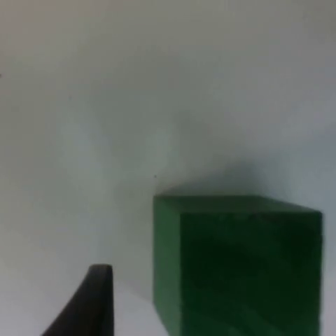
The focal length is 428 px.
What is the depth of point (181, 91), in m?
0.187
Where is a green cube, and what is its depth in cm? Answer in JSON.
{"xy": [238, 263], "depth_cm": 14.1}
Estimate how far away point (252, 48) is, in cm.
18.9
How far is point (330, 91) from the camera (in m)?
0.193
